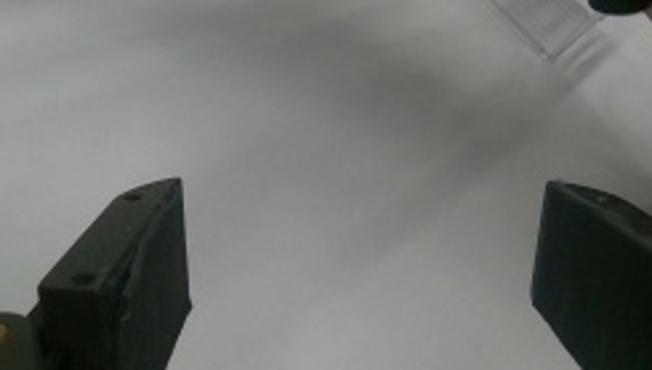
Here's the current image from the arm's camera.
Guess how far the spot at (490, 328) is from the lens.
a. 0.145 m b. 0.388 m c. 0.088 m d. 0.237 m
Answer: d. 0.237 m
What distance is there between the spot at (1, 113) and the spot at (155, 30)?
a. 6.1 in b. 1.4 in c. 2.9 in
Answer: c. 2.9 in
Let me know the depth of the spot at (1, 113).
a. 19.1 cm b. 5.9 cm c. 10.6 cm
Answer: a. 19.1 cm
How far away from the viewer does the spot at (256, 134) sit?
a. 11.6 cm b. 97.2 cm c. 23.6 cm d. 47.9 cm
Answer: c. 23.6 cm
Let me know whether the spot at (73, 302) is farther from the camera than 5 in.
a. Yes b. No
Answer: b. No
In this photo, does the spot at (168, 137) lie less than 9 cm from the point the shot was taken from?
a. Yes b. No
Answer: b. No
